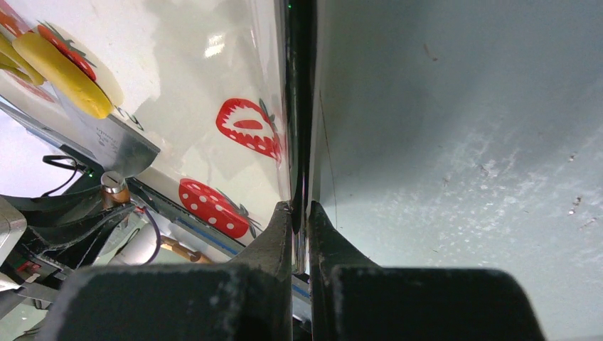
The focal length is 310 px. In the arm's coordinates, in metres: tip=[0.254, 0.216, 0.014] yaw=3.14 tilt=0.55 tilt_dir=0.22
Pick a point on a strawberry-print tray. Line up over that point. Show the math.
Strawberry-print tray: pixel (180, 58)
Going straight down, the gripper lands at: (306, 201)
Gap right in the picture ≈ -0.049 m
Gap up in the picture ≈ 0.067 m
Picture right, in the arm's axes = (cos(yaw), sin(yaw)) = (cos(3.14), sin(3.14)) = (-1.000, 0.002)
Picture up, in the arm's axes = (-sin(yaw), cos(yaw)) = (-0.002, -1.000)
Move = gap right * picture right + gap up * picture up = -0.049 * (-1.000, 0.002) + 0.067 * (-0.002, -1.000) = (0.049, -0.067) m
Goal = tip + move = (0.254, 0.216) + (0.049, -0.067) = (0.303, 0.149) m
Length of the move = sqrt(0.049^2 + (-0.067)^2) = 0.083 m
Already lined up (within 0.02 m)? 0.083 >= 0.02, so no
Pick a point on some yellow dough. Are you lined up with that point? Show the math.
Yellow dough: pixel (34, 47)
Going straight down, the gripper lands at: (306, 201)
Gap right in the picture ≈ -0.150 m
Gap up in the picture ≈ 0.041 m
Picture right, in the arm's axes = (cos(yaw), sin(yaw)) = (cos(3.14), sin(3.14)) = (-1.000, 0.002)
Picture up, in the arm's axes = (-sin(yaw), cos(yaw)) = (-0.002, -1.000)
Move = gap right * picture right + gap up * picture up = -0.150 * (-1.000, 0.002) + 0.041 * (-0.002, -1.000) = (0.150, -0.041) m
Goal = tip + move = (0.254, 0.216) + (0.150, -0.041) = (0.404, 0.175) m
Length of the move = sqrt(0.150^2 + (-0.041)^2) = 0.156 m
Lined up (within 0.02 m)? 0.156 >= 0.02, so no
